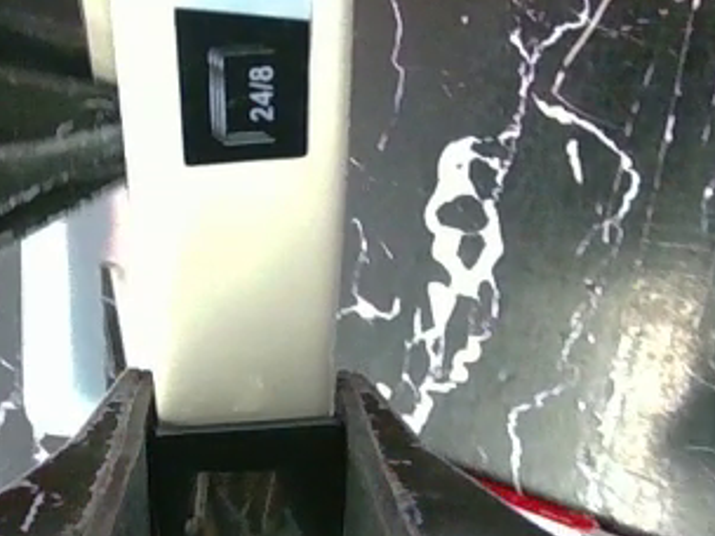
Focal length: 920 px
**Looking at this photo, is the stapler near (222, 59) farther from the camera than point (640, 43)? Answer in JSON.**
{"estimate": false}

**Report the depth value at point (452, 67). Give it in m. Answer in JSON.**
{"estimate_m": 0.269}

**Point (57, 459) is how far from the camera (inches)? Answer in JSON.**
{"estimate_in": 4.0}

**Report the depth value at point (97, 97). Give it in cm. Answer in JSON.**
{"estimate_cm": 19.4}

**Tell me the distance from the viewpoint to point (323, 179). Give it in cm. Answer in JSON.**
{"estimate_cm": 12.0}

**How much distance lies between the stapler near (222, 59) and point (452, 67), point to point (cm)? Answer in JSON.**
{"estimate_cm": 16.9}

